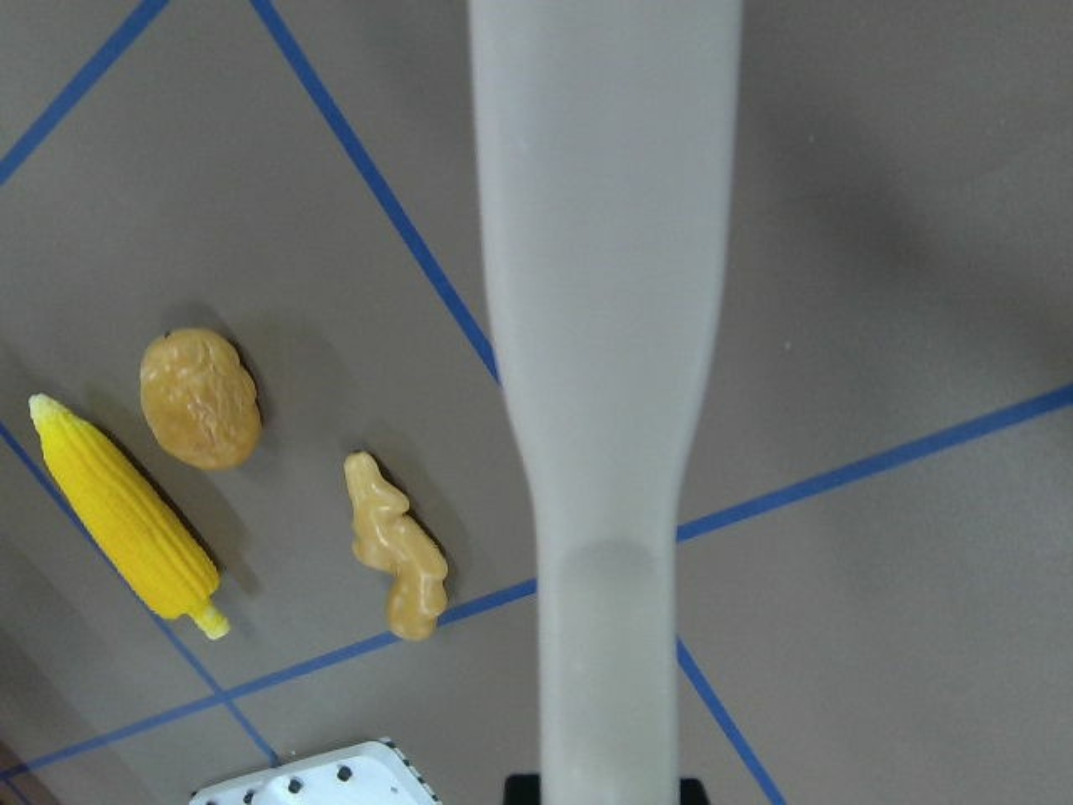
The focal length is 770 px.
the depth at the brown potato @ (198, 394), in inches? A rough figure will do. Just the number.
18

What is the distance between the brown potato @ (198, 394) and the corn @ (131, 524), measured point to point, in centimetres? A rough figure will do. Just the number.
14

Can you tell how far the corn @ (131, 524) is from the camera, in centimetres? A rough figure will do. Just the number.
53

